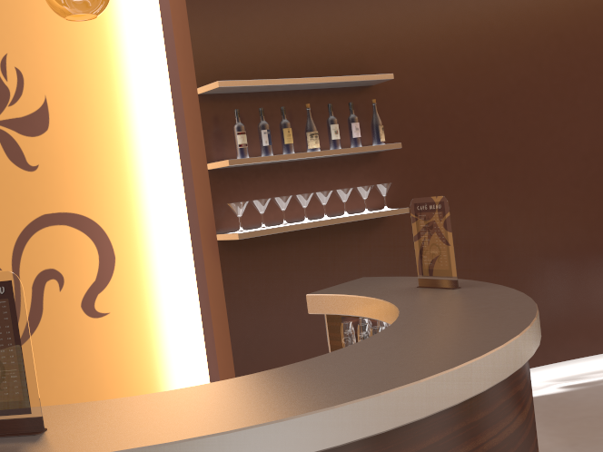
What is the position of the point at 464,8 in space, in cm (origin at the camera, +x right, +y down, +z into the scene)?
(115, -153, 567)

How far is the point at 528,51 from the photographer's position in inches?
229

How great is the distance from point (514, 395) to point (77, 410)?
4.35ft

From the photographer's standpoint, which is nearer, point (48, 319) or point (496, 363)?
point (496, 363)

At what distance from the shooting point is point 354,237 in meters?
5.32

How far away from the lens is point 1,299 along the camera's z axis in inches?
79.9

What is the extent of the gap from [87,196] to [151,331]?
3.23 ft

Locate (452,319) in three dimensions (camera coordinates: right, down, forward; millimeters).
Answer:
(533, 332, 2827)

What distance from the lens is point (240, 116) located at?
4.91 meters

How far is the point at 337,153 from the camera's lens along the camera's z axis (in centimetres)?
498

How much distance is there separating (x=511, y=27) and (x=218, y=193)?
255 cm

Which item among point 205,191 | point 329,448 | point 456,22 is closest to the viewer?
point 329,448

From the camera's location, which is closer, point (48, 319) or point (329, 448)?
point (329, 448)

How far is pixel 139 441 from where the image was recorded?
184 centimetres

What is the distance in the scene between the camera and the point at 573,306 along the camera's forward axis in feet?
19.5

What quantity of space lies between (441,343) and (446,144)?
11.0ft

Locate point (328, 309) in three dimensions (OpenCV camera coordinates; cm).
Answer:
(13, 40, 389)

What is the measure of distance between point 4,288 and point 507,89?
4.51 meters

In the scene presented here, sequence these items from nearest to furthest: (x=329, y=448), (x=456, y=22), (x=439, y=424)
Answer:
1. (x=329, y=448)
2. (x=439, y=424)
3. (x=456, y=22)

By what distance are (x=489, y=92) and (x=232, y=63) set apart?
1.96 meters

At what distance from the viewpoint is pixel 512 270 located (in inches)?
229

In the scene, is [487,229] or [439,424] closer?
[439,424]

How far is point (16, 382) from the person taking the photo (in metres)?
2.04
